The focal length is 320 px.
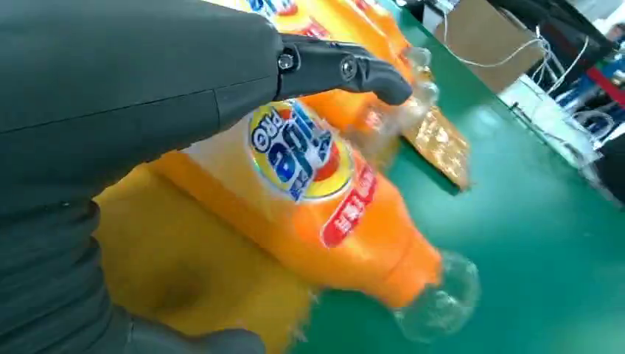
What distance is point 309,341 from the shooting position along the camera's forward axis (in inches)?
7.45

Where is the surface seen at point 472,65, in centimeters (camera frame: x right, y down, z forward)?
(33.8, -24.8, 68.3)

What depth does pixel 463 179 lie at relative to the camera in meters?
0.39

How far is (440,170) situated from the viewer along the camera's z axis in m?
0.37

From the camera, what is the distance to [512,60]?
0.65 meters

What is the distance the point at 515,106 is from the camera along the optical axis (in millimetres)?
672

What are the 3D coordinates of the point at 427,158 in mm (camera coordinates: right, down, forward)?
(127, -24, 365)

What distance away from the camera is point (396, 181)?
31.9cm

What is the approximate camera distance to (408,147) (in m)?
0.37

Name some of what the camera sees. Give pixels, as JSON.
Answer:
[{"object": "bottle", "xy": [317, 192]}]

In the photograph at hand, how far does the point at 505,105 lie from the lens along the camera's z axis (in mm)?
666
